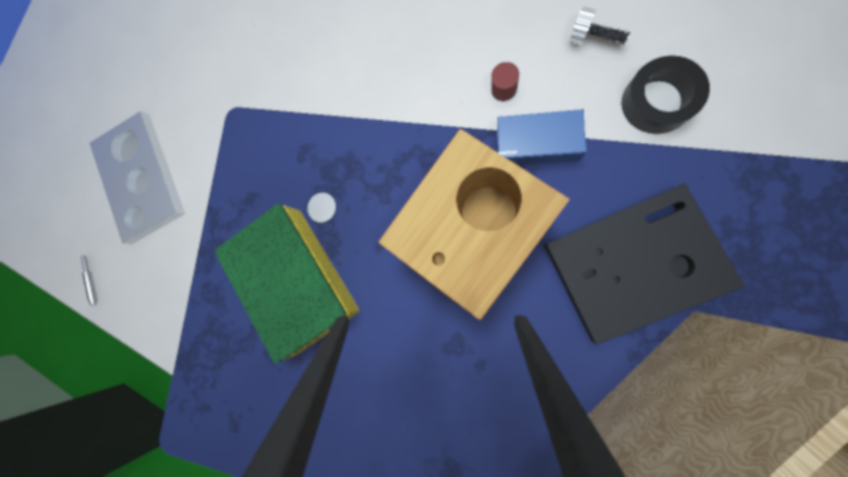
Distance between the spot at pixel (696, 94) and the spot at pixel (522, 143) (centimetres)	12.2
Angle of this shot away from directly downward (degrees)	12
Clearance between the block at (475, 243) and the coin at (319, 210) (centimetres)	7.1
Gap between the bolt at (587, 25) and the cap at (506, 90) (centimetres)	4.7
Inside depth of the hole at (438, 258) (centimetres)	1.4
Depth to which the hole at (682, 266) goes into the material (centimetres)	0.9
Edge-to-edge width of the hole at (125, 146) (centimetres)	3.3
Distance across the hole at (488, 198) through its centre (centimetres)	3.9
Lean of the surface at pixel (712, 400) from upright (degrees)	0
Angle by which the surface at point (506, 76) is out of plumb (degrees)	90
